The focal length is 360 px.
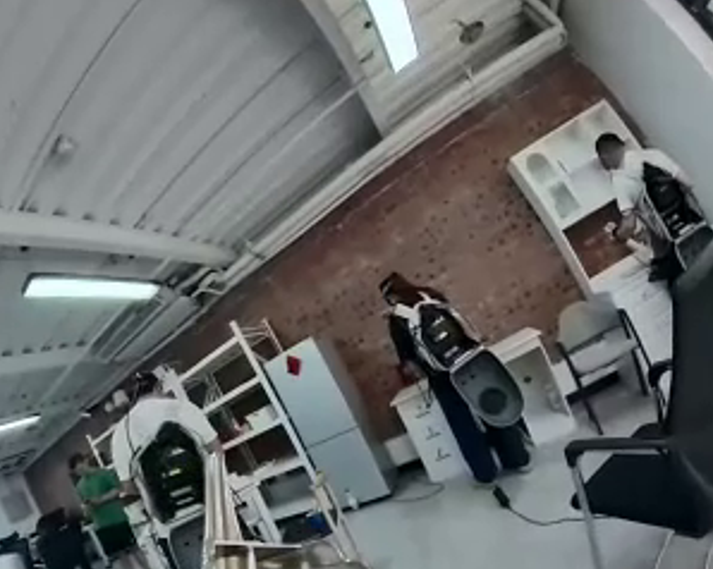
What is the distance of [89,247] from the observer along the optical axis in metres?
1.99

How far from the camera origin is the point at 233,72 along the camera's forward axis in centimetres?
199.4

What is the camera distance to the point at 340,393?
284.7 centimetres

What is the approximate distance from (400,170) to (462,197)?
0.57 metres

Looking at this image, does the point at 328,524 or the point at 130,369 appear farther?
the point at 130,369

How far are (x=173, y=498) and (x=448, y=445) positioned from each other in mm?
2138

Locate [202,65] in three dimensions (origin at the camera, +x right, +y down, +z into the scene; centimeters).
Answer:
(-70.7, -122.4, 180.3)

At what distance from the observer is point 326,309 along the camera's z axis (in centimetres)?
351.7

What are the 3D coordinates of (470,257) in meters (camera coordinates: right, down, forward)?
(0.951, -0.246, 3.292)

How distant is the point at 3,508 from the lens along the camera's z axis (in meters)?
2.61

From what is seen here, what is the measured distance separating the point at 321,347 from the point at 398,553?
1.68 metres

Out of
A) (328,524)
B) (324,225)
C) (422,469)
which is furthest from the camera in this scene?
(324,225)

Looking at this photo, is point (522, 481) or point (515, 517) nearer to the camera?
point (515, 517)

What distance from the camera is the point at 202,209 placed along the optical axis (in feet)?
9.45

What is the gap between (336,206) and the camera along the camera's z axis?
3.42 m

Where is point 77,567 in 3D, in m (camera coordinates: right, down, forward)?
(-2.074, 2.208, 1.642)

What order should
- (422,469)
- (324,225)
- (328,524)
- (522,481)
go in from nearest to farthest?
(328,524), (522,481), (422,469), (324,225)

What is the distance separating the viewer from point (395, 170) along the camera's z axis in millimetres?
3471

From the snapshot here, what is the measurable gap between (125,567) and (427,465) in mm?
3238

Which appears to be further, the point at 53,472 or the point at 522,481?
the point at 53,472

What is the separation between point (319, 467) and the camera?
2832mm

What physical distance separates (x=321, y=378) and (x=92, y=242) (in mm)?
2011

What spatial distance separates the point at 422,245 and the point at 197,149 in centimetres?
198.0
